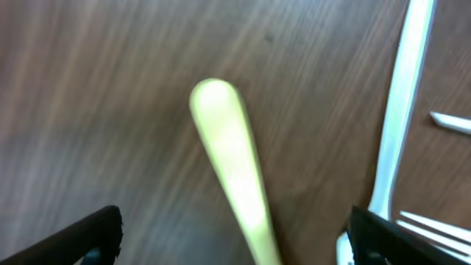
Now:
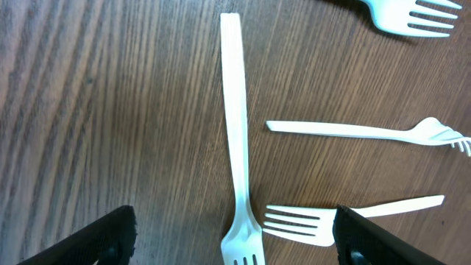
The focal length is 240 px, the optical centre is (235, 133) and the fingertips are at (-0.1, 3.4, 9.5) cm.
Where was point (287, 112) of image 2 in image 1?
[460, 106]
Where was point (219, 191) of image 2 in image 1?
[354, 177]
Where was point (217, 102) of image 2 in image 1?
[382, 79]
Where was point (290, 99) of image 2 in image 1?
[468, 91]
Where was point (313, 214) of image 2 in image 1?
[467, 238]
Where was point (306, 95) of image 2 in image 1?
out of view
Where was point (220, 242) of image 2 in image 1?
[336, 240]
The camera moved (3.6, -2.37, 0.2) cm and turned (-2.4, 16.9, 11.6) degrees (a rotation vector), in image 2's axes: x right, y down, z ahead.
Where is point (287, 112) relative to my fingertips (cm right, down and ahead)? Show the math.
Match in image 1: (460, 106)
Lens distortion: small
Corrected for the turn = (460, 106) rotated by (2.4, -16.9, -11.6) degrees = (346, 71)
Parallax in x = 346 - 287 = 59 px
Pixels from centre = 346 - 235 = 111 px
Depth = (focal length * move right - pixels from centre * move ahead) / parallax = (240 * 3.6 - 111 * 0.2) / 59 = (864 - 22.2) / 59 = 841.8 / 59 = 14.3 cm
Right of the camera = (x - centre x) * depth / focal length = (287 - 235) * 14.3 / 240 = 3.1 cm
Down from the camera = (y - centre y) * depth / focal length = (112 - 133) * 14.3 / 240 = -1.3 cm
Offset = (right, down, depth) - fingertips = (3.1, -1.3, 14.3) - (-0.1, 3.4, 9.5) = (3.2, -4.7, 4.8) cm
Between the fingers? no
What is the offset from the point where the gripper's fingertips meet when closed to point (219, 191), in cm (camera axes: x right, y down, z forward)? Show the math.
Match in image 1: (354, 177)
Lens distortion: small
Corrected for the turn = (354, 177) rotated by (2.4, -16.9, -11.6) degrees = (280, 147)
Parallax in x = 280 - 219 = 61 px
Pixels from centre = 280 - 235 = 45 px
Depth = (focal length * move right - pixels from centre * move ahead) / parallax = (240 * 3.6 - 45 * 0.2) / 61 = (864 - 9) / 61 = 855 / 61 = 14.0 cm
Right of the camera = (x - centre x) * depth / focal length = (219 - 235) * 14.0 / 240 = -0.9 cm
Down from the camera = (y - centre y) * depth / focal length = (191 - 133) * 14.0 / 240 = 3.4 cm
Offset = (right, down, depth) - fingertips = (-0.9, 3.4, 14.0) - (-0.1, 3.4, 9.5) = (-0.8, 0.0, 4.5) cm
Between the fingers? no
